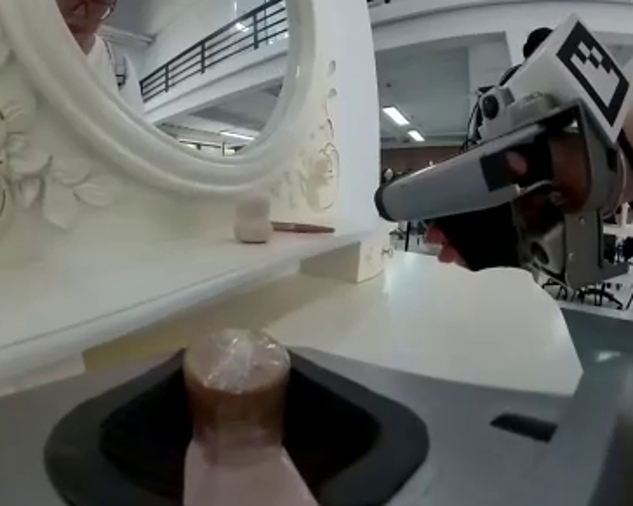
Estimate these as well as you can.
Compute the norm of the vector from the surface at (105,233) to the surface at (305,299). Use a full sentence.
Between the surface at (105,233) and the surface at (305,299), the distance is 26.8 cm.
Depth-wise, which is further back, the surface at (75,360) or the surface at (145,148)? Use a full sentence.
Of the surface at (75,360) and the surface at (145,148), the one sitting further away is the surface at (145,148).
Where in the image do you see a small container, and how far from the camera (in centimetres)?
(237,383), 7.1 cm
